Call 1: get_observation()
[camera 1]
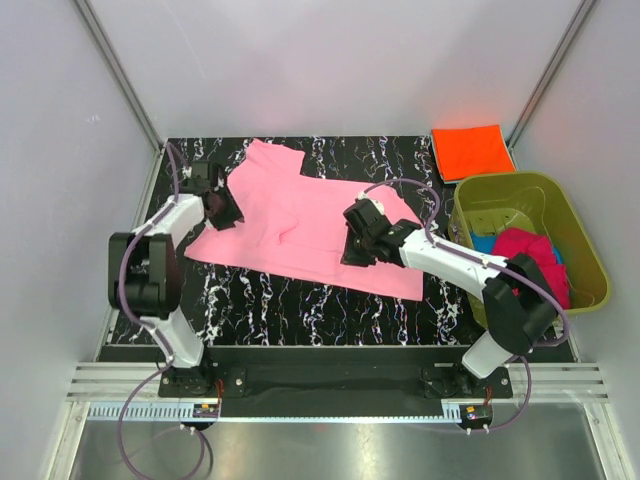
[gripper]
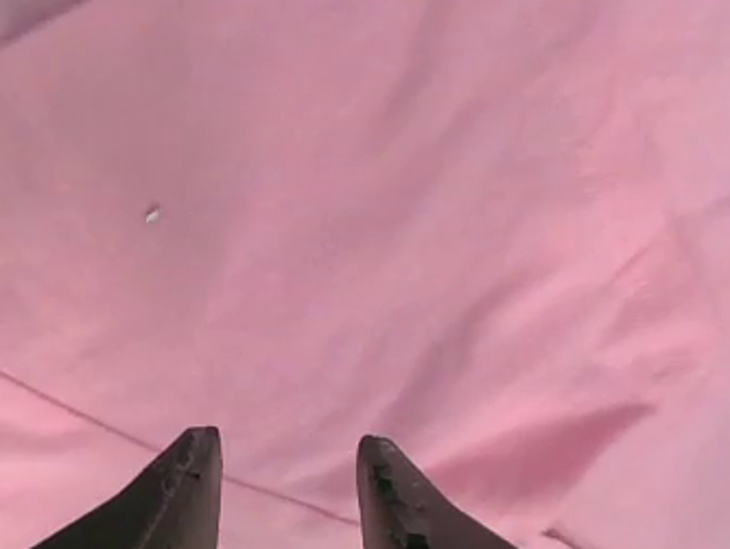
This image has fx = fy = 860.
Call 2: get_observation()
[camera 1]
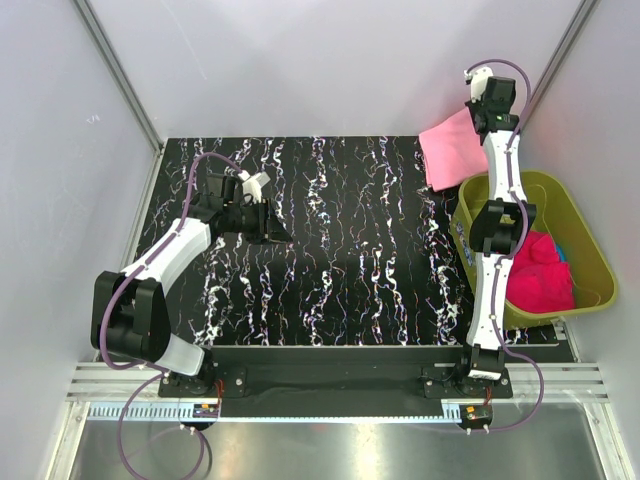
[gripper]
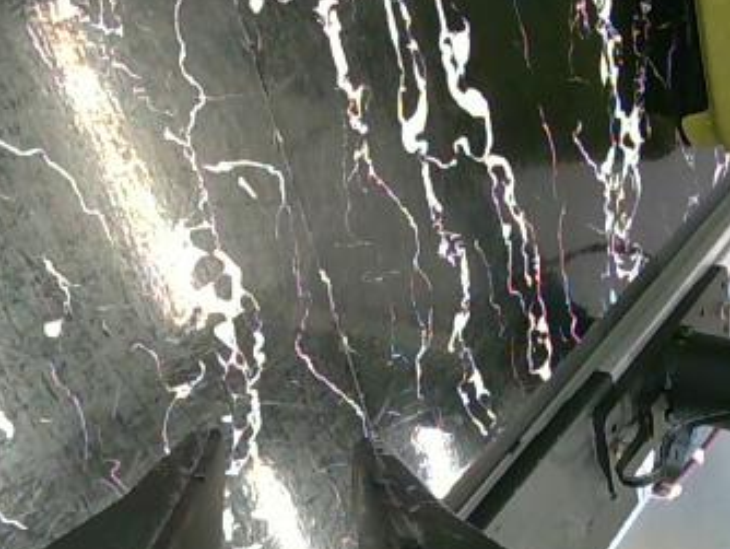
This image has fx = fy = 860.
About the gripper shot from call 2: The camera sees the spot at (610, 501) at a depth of 57.8 centimeters.
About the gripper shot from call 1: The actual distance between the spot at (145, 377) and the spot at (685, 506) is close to 19.1 centimeters.
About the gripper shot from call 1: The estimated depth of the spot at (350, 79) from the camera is 20.6 centimeters.
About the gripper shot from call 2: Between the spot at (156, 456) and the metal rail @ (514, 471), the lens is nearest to the spot at (156, 456).
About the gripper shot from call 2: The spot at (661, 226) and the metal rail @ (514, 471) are 20.7 centimeters apart.
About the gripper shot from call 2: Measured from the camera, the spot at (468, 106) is 41.3 centimeters away.
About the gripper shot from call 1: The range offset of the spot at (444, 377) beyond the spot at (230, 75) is 4.3 centimeters.
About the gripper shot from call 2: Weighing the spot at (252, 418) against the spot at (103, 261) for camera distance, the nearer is the spot at (103, 261).
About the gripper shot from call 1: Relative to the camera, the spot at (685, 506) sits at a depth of 29.1 centimeters.
